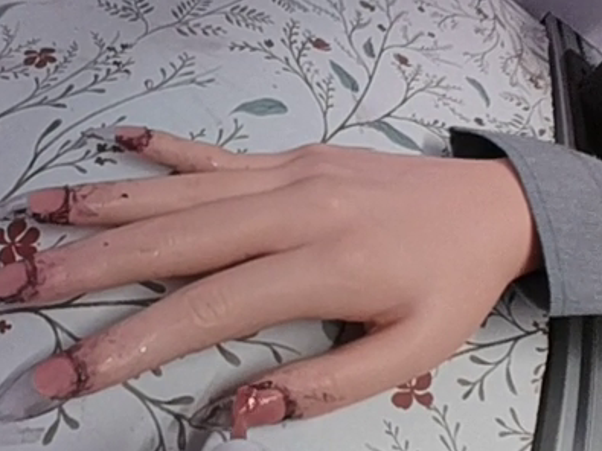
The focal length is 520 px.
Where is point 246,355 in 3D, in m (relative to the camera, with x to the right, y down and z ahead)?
(-0.015, 0.038, 0.146)

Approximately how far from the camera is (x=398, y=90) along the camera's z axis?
26.8 centimetres

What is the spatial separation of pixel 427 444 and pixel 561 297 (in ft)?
0.231

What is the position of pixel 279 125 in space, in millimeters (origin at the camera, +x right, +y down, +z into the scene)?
(-8, -41, 211)

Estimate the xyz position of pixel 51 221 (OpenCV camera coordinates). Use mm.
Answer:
(-69, -1, 132)

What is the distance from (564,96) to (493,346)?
0.914ft

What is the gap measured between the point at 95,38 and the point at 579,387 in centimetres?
25.6

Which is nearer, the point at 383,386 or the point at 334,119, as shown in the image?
the point at 383,386

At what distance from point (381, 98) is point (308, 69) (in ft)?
0.132

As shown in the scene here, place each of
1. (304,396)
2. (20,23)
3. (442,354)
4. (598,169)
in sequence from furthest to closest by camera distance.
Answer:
(598,169)
(20,23)
(442,354)
(304,396)

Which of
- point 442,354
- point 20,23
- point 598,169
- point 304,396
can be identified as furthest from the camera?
point 598,169

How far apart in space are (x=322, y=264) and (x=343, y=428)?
0.163ft

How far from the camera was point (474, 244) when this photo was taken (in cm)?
16.7

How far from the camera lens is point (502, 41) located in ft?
1.287

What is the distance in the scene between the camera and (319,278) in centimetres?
13.9

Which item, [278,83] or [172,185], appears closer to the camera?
[172,185]

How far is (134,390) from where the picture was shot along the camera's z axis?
127mm

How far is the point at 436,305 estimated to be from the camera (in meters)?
0.153

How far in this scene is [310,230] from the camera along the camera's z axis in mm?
145

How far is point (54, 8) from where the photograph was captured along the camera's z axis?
0.202 meters

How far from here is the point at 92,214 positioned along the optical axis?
0.137 meters

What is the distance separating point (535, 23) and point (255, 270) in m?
0.485
